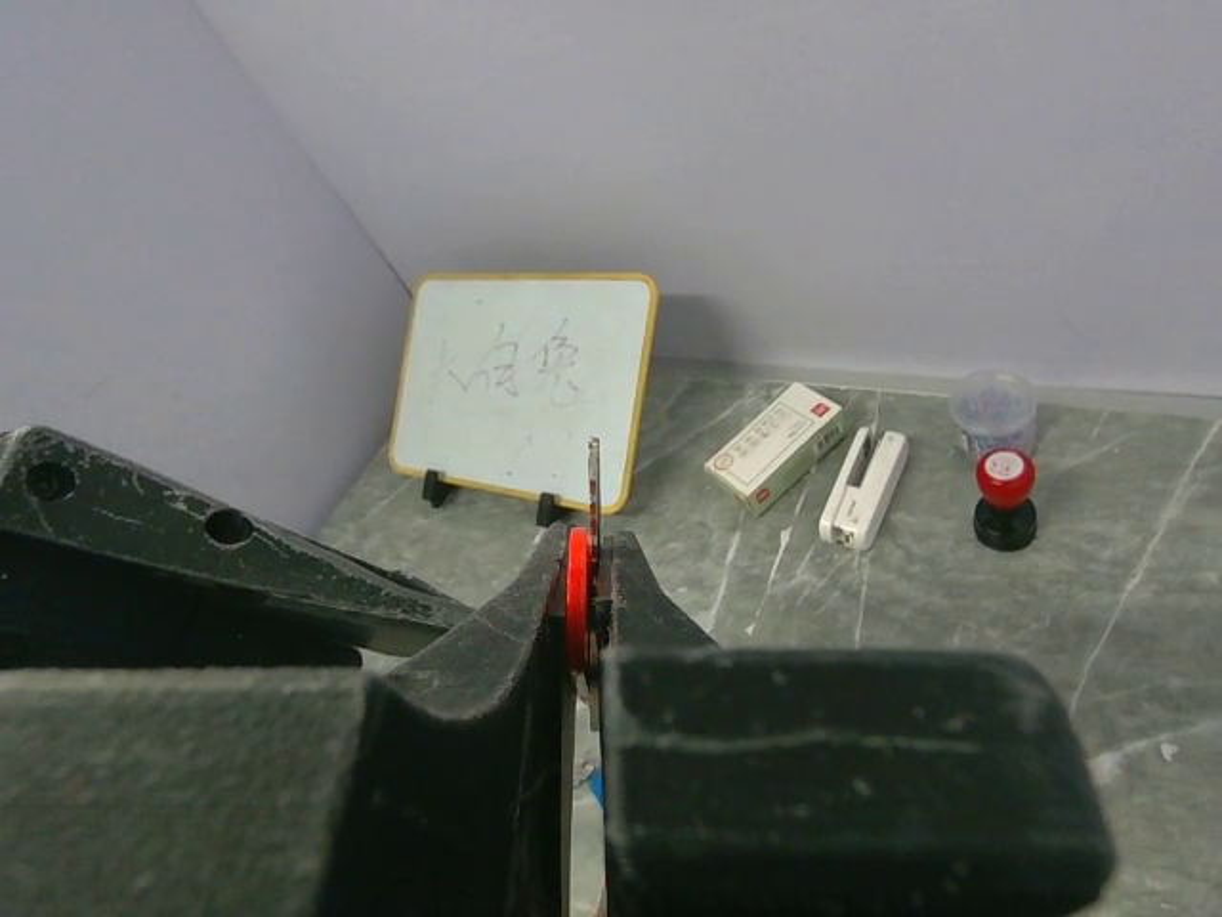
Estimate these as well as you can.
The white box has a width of 6 cm.
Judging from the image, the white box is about 11 cm long.
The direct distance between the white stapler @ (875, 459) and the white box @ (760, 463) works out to 9 cm.
